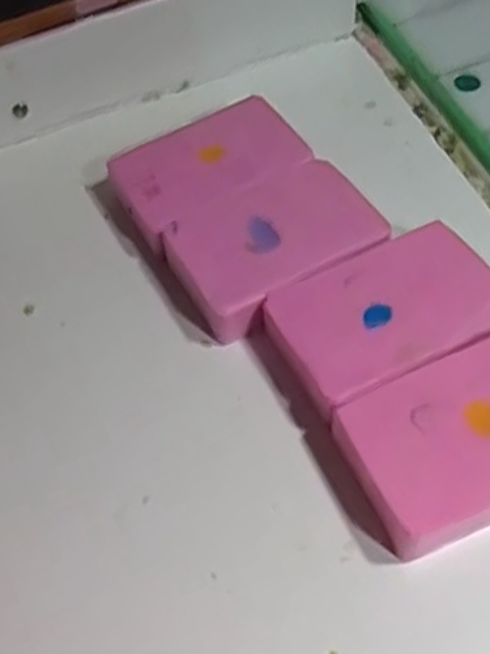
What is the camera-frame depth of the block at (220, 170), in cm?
29.2
